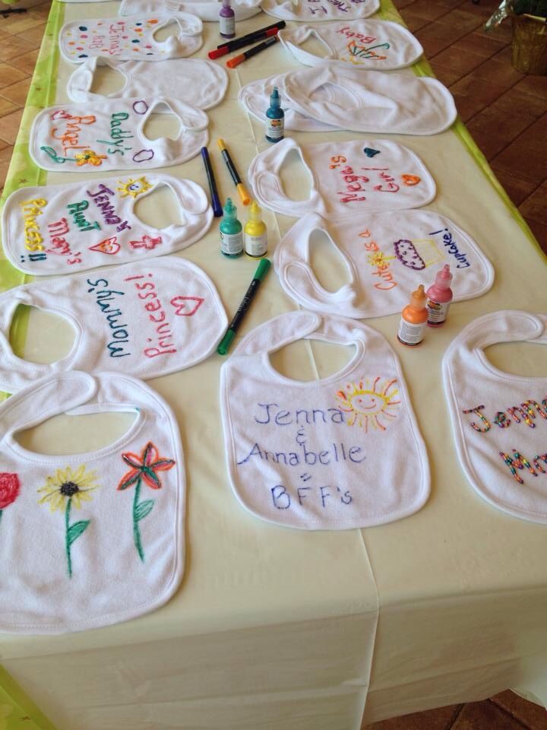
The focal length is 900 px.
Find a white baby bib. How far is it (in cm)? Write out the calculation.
Pixel: (381, 261)
Edges: (275, 266), (485, 257)
Size in the image = √((485 − 275)² + (266 − 257)²) = 210 px
Physical size ≈ 29.0 cm
Depth = focal length × physical size / size in the image = 900 × 29.0 / 210 = 124.3 cm
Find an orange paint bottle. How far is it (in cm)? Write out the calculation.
Pixel: (413, 319)
Edges: (408, 345), (422, 284)
Size in the image = √((422 − 408)² + (345 − 284)²) = 63 px
Physical size ≈ 7.8 cm
Depth = focal length × physical size / size in the image = 900 × 7.8 / 63 = 111.4 cm
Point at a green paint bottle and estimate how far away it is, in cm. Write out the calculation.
Pixel: (231, 232)
Edges: (229, 198), (232, 258)
Size in the image = √((232 − 229)² + (258 − 198)²) = 60 px
Physical size ≈ 8.2 cm
Depth = focal length × physical size / size in the image = 900 × 8.2 / 60 = 123.0 cm
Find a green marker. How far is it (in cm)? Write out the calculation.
Pixel: (244, 306)
Edges: (219, 354), (267, 258)
Size in the image = √((267 − 219)² + (354 − 258)²) = 107 px
Physical size ≈ 13.9 cm
Depth = focal length × physical size / size in the image = 900 × 13.9 / 107 = 116.9 cm
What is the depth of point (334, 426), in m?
1.050
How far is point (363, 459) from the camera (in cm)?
102.4
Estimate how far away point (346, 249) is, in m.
1.268
